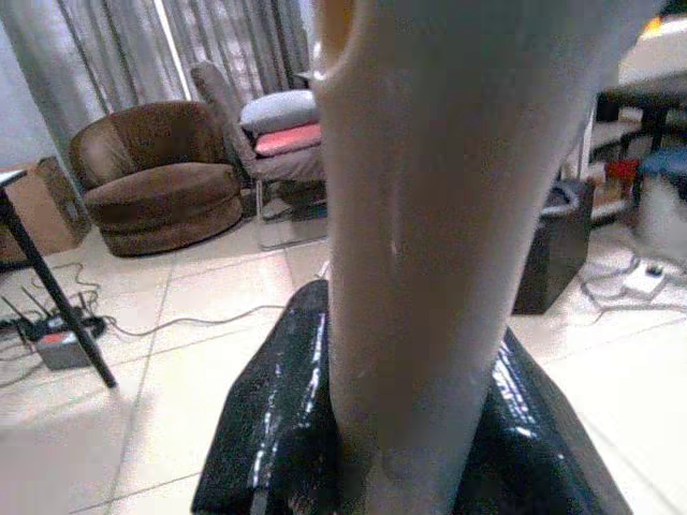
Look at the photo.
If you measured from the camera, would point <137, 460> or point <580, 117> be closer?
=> point <580, 117>
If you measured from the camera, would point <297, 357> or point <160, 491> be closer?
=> point <297, 357>
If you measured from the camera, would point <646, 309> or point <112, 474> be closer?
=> point <112, 474>
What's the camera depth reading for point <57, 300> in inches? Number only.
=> 44
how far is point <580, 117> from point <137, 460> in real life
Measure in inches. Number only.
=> 48
